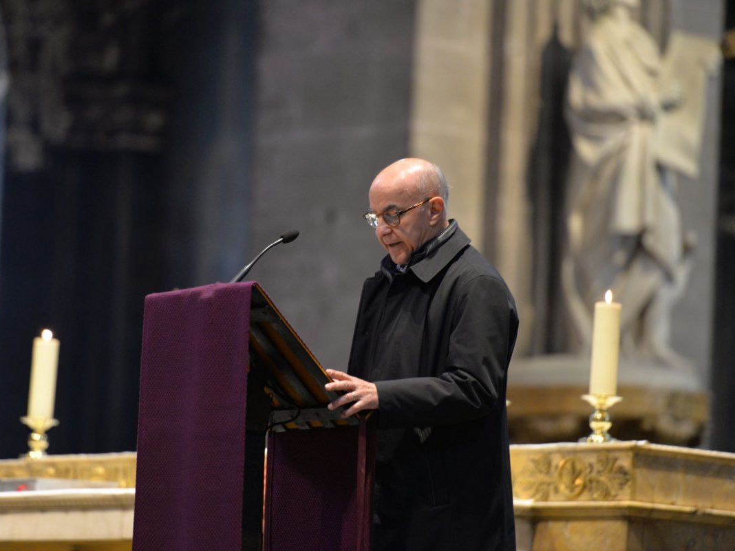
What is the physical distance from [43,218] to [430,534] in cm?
1646

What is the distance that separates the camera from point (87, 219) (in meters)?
23.8

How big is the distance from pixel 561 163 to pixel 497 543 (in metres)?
11.9

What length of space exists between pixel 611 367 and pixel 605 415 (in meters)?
0.17

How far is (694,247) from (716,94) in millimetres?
1182

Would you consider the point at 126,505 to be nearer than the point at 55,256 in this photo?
Yes

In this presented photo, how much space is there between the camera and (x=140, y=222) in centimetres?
2388

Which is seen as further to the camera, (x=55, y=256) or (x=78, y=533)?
(x=55, y=256)

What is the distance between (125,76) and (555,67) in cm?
510

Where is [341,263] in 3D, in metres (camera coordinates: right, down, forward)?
(-0.15, -0.07, 18.97)

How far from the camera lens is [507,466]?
298 inches

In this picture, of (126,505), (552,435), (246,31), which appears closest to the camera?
(126,505)

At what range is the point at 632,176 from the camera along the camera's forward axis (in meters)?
18.0

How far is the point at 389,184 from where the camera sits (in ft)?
25.0

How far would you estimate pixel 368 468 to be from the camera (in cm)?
736

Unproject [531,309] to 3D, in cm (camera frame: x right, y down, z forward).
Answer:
(96, 20, 1898)

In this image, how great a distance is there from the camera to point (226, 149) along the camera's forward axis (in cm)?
2264

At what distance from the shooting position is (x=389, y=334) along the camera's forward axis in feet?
25.5

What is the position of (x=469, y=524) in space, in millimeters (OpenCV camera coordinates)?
(229, 563, 7363)

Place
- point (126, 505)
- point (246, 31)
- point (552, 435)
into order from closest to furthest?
point (126, 505)
point (552, 435)
point (246, 31)

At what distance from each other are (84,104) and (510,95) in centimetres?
543

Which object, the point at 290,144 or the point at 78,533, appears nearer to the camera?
the point at 78,533

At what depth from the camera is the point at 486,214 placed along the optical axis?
61.5ft
